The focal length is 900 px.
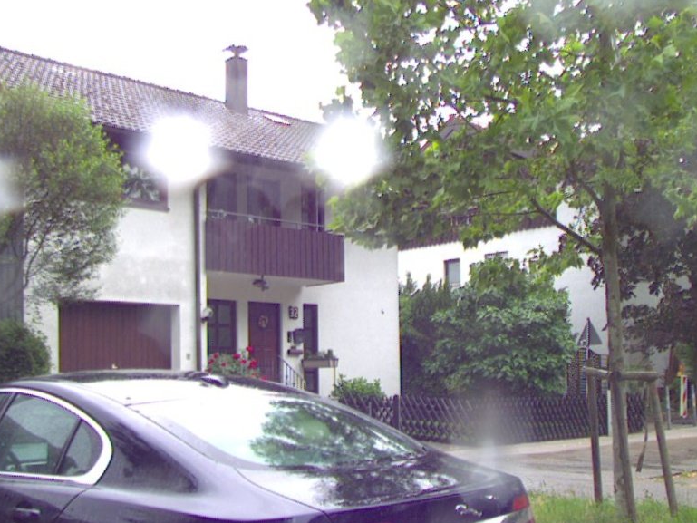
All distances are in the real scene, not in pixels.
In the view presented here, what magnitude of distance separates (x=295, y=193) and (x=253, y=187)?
1086 millimetres

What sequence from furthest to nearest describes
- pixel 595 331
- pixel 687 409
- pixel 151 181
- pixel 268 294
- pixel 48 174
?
pixel 595 331 > pixel 687 409 > pixel 268 294 > pixel 151 181 > pixel 48 174

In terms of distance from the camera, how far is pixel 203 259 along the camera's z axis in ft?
57.2

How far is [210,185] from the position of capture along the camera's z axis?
19565mm

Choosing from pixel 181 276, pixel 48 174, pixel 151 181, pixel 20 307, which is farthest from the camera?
pixel 151 181

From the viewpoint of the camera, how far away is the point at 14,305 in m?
13.0

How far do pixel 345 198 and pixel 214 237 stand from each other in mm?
9879

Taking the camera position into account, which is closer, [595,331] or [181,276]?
[181,276]

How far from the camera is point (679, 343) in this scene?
27990mm

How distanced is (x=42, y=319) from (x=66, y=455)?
40.6ft

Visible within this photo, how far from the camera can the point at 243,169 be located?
19987mm

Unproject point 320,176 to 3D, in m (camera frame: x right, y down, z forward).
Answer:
(-0.29, -0.79, 8.94)

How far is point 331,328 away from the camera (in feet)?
70.0

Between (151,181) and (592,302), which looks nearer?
(151,181)

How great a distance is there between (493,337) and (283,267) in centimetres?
467

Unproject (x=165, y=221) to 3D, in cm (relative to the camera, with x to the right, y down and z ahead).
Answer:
(-347, -72, 1697)

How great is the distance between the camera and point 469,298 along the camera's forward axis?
69.2 ft

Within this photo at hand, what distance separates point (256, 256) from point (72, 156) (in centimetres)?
680

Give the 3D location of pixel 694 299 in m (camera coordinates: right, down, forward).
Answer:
(8.60, 0.96, 23.00)

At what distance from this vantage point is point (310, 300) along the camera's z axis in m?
21.0

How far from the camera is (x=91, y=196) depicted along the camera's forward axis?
41.5ft

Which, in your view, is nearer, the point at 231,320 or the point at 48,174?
the point at 48,174

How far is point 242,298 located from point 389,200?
11.6 metres
